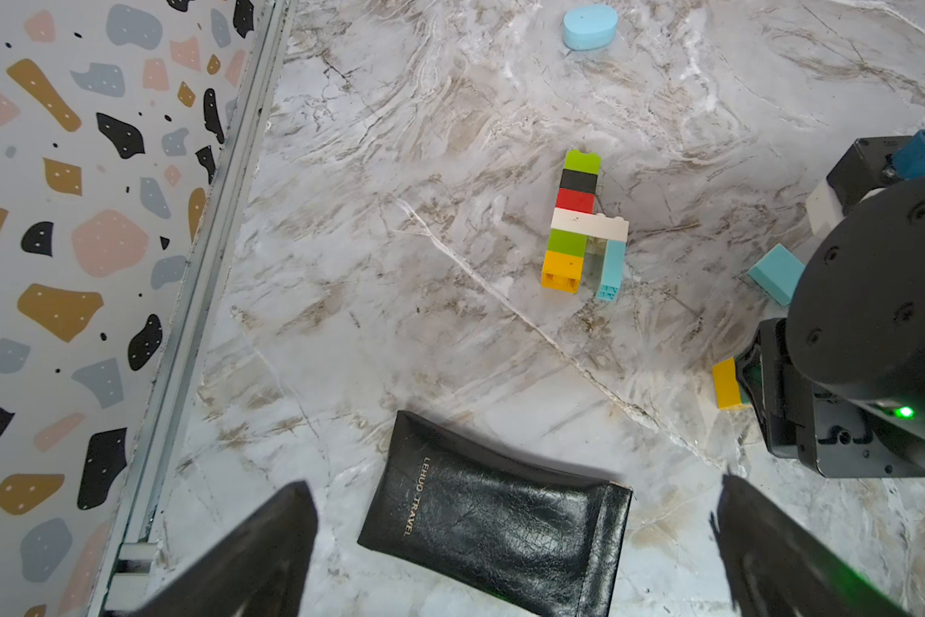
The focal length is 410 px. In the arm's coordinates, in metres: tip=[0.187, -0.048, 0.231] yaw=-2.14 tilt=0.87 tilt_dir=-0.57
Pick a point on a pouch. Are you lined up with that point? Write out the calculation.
Pouch: at (494, 520)
Going straight down, the gripper lands at: (515, 468)
Error right in the image ≈ -0.015 m
Error up in the image ≈ -0.031 m
Image right, in the arm's axes = (cos(yaw), sin(yaw)) = (cos(-2.14), sin(-2.14)) = (-0.539, -0.842)
Image up, in the arm's axes = (-sin(yaw), cos(yaw)) = (0.842, -0.539)
Move = error right × image right + error up × image up = -0.015 × (-0.539, -0.842) + (-0.031) × (0.842, -0.539) = (-0.018, 0.029) m
Target = tip + move = (0.187, -0.048) + (-0.018, 0.029) = (0.169, -0.019) m
Distance to move = √((-0.018)² + 0.029²) = 0.034 m
Lined up (within 0.02 m)? 0.034 ≥ 0.02, so no
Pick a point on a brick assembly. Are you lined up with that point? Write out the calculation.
Brick assembly: at (574, 224)
Going straight down, the gripper lands at: (515, 468)
Error right in the image ≈ 0.052 m
Error up in the image ≈ 0.175 m
Image right, in the arm's axes = (cos(yaw), sin(yaw)) = (cos(-2.14), sin(-2.14)) = (-0.539, -0.842)
Image up, in the arm's axes = (-sin(yaw), cos(yaw)) = (0.842, -0.539)
Move = error right × image right + error up × image up = 0.052 × (-0.539, -0.842) + 0.175 × (0.842, -0.539) = (0.119, -0.138) m
Target = tip + move = (0.187, -0.048) + (0.119, -0.138) = (0.306, -0.186) m
Distance to move = √(0.119² + (-0.138)²) = 0.182 m
Lined up (within 0.02 m)? 0.182 ≥ 0.02, so no
